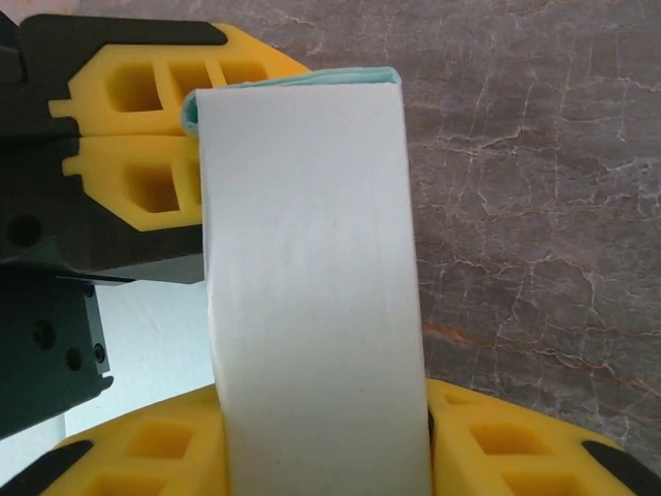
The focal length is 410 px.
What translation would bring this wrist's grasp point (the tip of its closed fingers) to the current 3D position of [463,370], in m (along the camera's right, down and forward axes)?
(0.054, 0.018, 0.076)

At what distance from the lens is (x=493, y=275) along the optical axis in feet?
0.56

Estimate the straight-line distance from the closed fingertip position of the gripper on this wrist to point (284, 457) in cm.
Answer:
2.4

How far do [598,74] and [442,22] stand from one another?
0.08 m

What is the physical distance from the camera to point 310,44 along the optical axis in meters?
0.26

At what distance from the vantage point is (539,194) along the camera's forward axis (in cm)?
17.0

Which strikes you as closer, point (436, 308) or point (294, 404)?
point (294, 404)

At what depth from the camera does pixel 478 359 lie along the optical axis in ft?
0.55

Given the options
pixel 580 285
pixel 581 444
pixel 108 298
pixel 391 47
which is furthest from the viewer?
pixel 108 298

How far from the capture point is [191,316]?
25.3 cm

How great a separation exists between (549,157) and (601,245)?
43 mm

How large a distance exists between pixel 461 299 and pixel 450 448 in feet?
0.39

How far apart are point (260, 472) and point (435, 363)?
0.12 meters

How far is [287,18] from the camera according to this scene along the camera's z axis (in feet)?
0.91

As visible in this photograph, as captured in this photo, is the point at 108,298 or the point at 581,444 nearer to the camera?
the point at 581,444

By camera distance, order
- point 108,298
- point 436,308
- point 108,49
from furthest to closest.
1. point 108,298
2. point 436,308
3. point 108,49

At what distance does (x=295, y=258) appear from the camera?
73 millimetres

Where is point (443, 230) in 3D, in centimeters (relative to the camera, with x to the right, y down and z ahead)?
(5.1, -0.6, 18.8)

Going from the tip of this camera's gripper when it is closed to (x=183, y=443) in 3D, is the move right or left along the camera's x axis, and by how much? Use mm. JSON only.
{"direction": "left", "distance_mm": 27}

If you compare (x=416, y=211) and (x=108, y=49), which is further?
(x=416, y=211)

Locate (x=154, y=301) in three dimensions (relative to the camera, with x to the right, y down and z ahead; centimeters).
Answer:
(-12.3, 3.8, 27.3)

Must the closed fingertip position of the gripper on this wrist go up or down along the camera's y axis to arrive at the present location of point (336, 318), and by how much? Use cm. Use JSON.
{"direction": "up", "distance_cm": 2.2}

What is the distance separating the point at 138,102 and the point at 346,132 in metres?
0.05

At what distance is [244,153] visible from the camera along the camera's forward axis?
0.07 metres

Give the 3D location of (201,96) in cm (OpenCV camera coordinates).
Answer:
(-2.4, -2.7, 7.4)

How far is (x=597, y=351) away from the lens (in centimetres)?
14.8

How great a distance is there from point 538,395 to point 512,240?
6.2 centimetres
